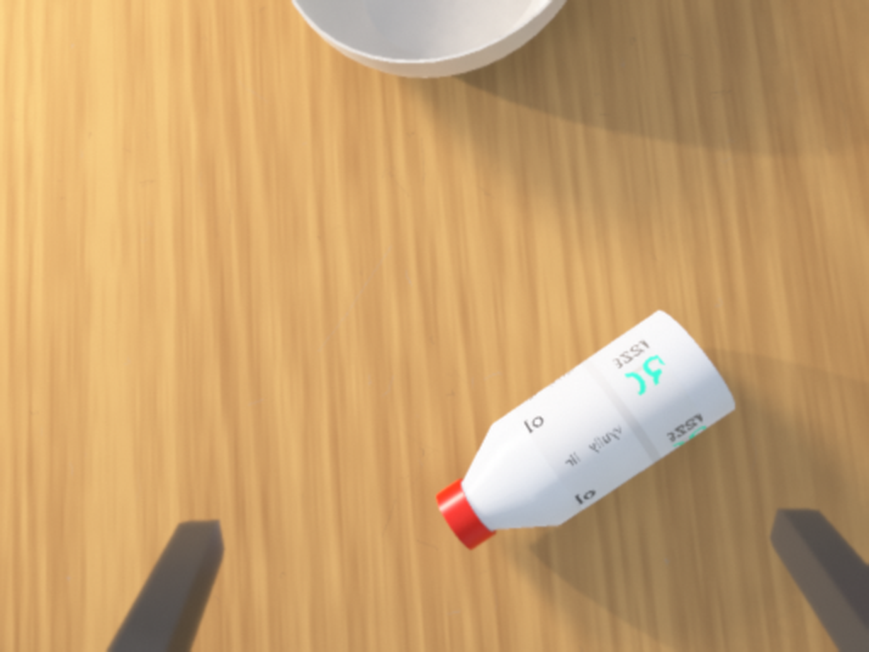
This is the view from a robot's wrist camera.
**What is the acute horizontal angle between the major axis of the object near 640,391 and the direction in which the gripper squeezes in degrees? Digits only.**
33

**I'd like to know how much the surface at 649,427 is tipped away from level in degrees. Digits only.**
26

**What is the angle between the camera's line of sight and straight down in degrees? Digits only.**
14

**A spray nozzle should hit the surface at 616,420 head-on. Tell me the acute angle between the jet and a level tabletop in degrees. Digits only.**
85

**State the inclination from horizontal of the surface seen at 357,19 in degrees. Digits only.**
40

